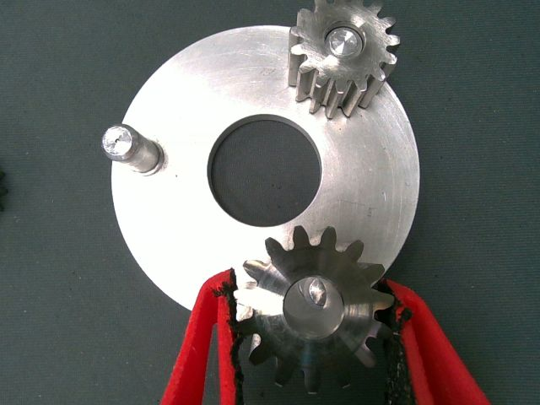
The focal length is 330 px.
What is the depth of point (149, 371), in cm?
13.9
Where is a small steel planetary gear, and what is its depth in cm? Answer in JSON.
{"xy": [342, 59], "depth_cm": 11.5}
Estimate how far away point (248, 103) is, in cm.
14.0
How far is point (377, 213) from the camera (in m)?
0.136
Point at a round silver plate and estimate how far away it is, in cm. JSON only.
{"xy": [225, 82], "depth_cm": 14.1}
